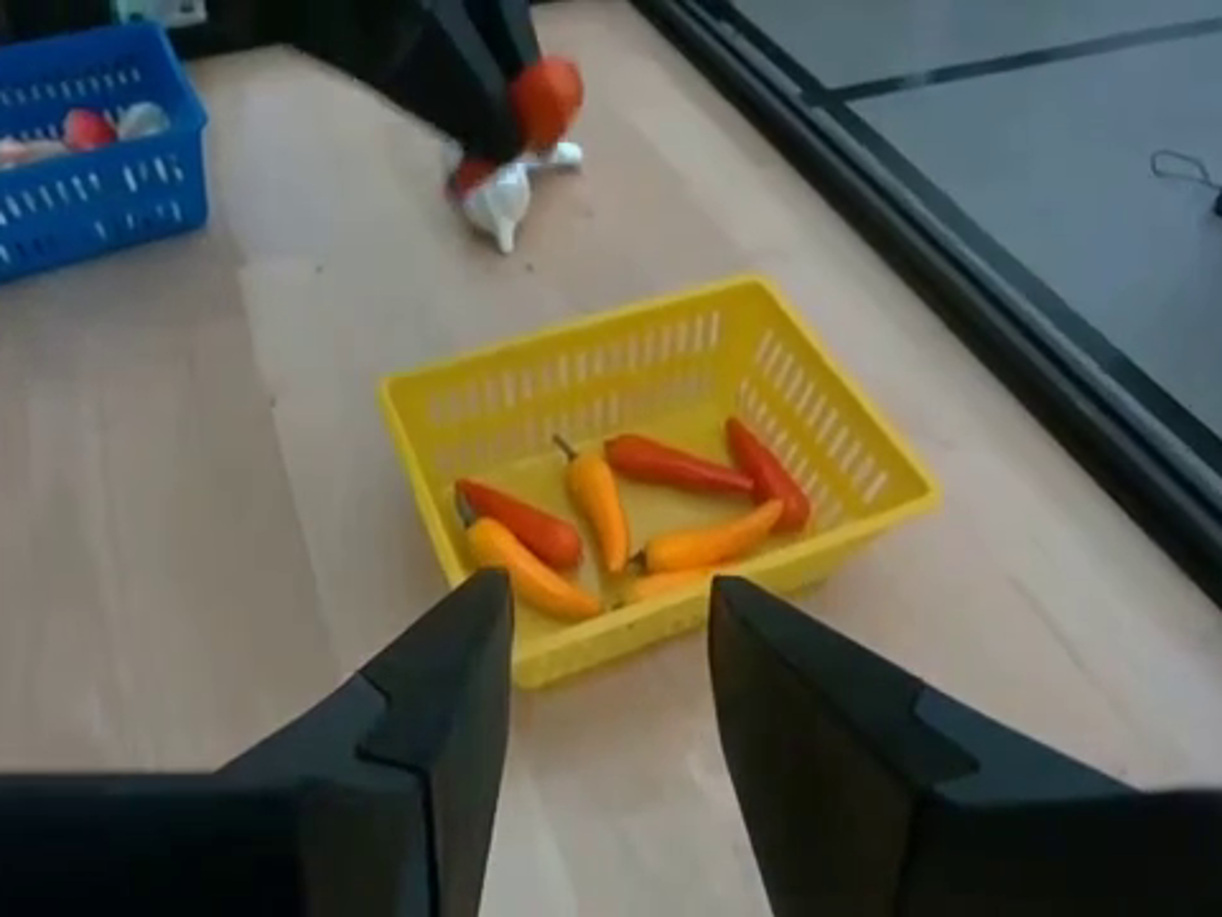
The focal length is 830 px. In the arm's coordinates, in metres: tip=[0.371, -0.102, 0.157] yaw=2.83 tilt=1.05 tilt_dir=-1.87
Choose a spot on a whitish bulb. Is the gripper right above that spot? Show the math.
Whitish bulb: at (505, 197)
Where the gripper would land: (588, 893)
Gap right in the picture ≈ -0.031 m
Gap up in the picture ≈ 0.295 m
Picture right, in the arm's axes = (cos(yaw), sin(yaw)) = (cos(2.83), sin(2.83)) = (-0.952, 0.307)
Picture up, in the arm's axes = (-sin(yaw), cos(yaw)) = (-0.307, -0.952)
Move = gap right × picture right + gap up × picture up = -0.031 × (-0.952, 0.307) + 0.295 × (-0.307, -0.952) = (-0.061, -0.290) m
New position = tip + move = (0.371, -0.102) + (-0.061, -0.290) = (0.310, -0.392) m
Distance to move = √((-0.061)² + (-0.290)²) = 0.296 m
Lined up (within 0.02 m)? 0.296 ≥ 0.02, so no
